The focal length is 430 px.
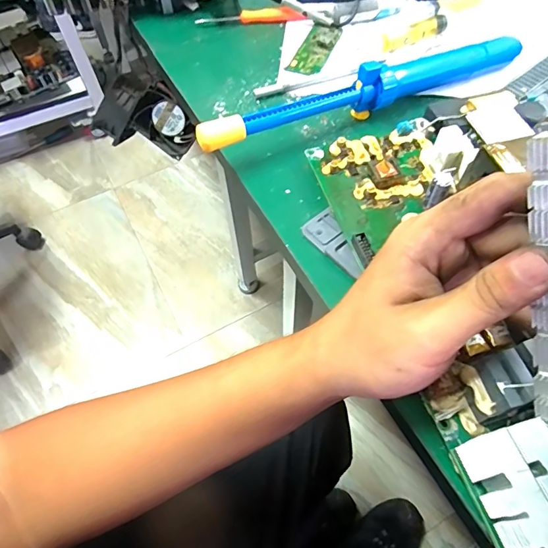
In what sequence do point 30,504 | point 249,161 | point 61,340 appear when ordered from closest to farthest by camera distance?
point 30,504
point 249,161
point 61,340

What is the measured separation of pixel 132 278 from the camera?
1.203 meters

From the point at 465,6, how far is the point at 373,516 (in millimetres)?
858

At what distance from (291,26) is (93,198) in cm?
109.9

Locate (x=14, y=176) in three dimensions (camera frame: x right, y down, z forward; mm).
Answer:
(-858, -323, 1416)

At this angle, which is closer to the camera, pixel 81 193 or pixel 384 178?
pixel 384 178

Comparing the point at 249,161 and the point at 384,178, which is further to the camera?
the point at 249,161

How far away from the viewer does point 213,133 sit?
305mm

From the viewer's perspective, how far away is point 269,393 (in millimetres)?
224

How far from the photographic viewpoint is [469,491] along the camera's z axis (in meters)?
0.212

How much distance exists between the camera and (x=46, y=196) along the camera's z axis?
137.0cm

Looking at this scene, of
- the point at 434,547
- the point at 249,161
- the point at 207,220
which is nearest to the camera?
the point at 249,161

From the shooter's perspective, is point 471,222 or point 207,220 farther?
point 207,220

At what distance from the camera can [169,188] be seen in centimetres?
137.4

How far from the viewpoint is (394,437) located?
94.7 centimetres

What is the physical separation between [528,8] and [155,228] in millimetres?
1067

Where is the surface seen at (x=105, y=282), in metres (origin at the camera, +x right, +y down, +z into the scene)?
(-0.467, 0.025, 1.185)

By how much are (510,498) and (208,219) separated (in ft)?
3.876

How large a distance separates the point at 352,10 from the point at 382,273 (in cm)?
36.1

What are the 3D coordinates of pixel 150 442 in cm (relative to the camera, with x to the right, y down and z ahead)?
(-7.1, 9.8, 24.8)

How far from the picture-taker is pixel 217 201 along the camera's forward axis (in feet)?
4.371

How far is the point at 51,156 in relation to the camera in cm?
148.4

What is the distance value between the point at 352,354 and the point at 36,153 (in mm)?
1621
